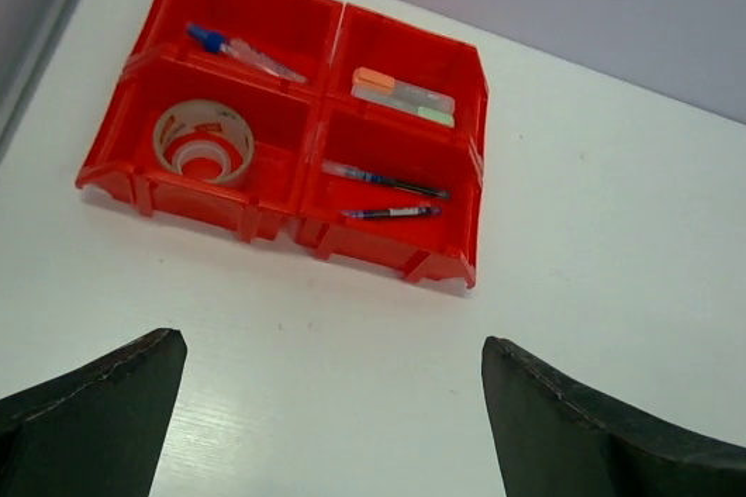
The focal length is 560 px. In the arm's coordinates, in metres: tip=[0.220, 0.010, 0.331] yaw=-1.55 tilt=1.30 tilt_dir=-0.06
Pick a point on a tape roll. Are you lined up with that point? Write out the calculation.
Tape roll: at (203, 140)
Where the gripper would land if lowered straight down: (234, 457)
Error right in the picture ≈ -0.055 m
Error up in the picture ≈ 0.270 m
Picture right, in the arm's axes = (cos(yaw), sin(yaw)) = (cos(-1.55), sin(-1.55)) = (0.021, -1.000)
Picture up, in the arm's axes = (-sin(yaw), cos(yaw)) = (1.000, 0.021)
Move = error right · picture right + error up · picture up = -0.055 · (0.021, -1.000) + 0.270 · (1.000, 0.021) = (0.269, 0.061) m
Goal = tip + move = (0.220, 0.010) + (0.269, 0.061) = (0.489, 0.071) m
Length of the move = √(0.269² + 0.061²) = 0.276 m
Lined up (within 0.02 m)? 0.276 ≥ 0.02, so no
